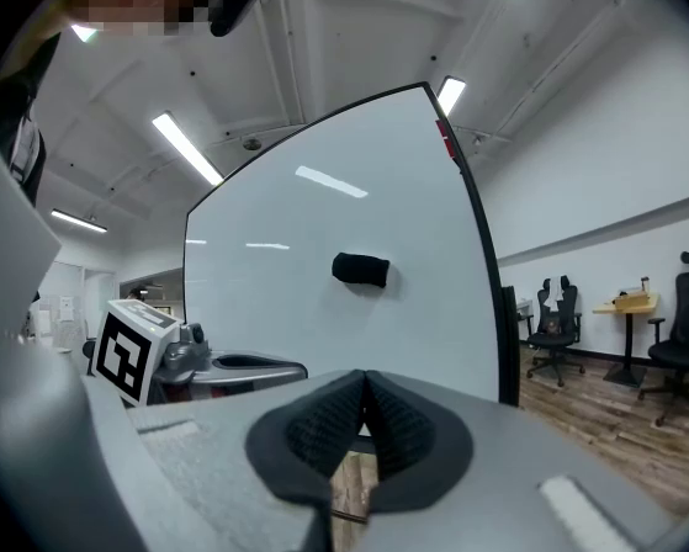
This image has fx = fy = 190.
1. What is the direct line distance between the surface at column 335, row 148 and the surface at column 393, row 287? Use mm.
That's roughly 403 mm.
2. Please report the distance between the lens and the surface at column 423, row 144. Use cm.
It's 35 cm away.
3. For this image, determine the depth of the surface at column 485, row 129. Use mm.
Looks like 1708 mm.
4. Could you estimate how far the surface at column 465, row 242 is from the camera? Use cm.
The camera is 31 cm from the surface at column 465, row 242.
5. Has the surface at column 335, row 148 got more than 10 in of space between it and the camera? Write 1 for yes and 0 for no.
1
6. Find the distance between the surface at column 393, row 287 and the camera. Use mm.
Around 361 mm.
